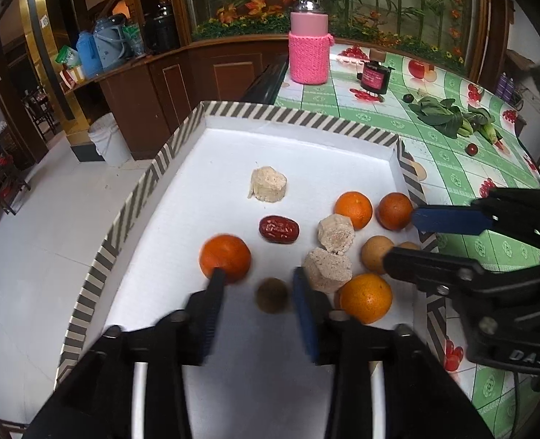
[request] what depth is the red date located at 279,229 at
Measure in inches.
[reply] I'd estimate 6.1 in.
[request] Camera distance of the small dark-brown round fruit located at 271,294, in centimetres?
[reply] 14.2 cm or so.
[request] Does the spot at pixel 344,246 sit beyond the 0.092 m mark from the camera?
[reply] yes
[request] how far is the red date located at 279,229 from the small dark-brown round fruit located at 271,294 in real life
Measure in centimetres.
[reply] The distance is about 4.5 cm.
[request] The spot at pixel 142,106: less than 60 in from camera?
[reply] yes
